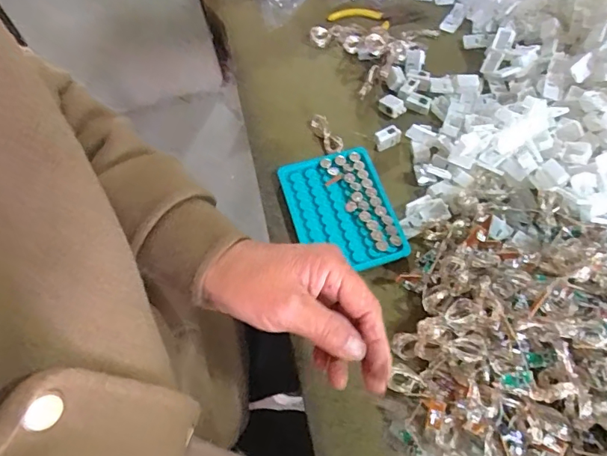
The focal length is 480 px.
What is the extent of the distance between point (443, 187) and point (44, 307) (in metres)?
0.345

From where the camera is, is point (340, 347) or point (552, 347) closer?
point (340, 347)

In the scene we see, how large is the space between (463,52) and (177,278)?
1.447 feet

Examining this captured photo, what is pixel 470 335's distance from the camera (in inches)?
14.16

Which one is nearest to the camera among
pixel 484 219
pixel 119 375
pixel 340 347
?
pixel 119 375

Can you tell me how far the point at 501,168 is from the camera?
437 mm

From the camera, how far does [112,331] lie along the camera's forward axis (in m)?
0.240

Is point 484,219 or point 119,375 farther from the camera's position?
point 484,219

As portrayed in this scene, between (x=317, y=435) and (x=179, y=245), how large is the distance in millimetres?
181

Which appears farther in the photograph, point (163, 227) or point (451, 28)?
point (451, 28)

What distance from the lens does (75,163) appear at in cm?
24.0

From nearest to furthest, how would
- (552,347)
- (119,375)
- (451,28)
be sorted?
(119,375)
(552,347)
(451,28)

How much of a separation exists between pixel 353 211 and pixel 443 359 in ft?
0.520

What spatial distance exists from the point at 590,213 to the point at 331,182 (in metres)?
0.241

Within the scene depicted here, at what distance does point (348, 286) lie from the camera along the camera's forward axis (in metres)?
0.305

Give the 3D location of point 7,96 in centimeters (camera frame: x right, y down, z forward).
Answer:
(-13.1, -5.9, 22.5)

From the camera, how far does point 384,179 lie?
47.8cm

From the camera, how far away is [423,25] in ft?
1.834

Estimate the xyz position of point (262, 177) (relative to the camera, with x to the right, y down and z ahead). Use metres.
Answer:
(-0.039, -0.052, 0.490)

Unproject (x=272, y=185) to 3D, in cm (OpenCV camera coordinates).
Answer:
(-2.9, -4.3, 48.2)

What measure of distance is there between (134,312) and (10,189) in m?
0.079

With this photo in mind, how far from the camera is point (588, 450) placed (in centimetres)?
31.7

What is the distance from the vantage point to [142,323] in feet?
0.832
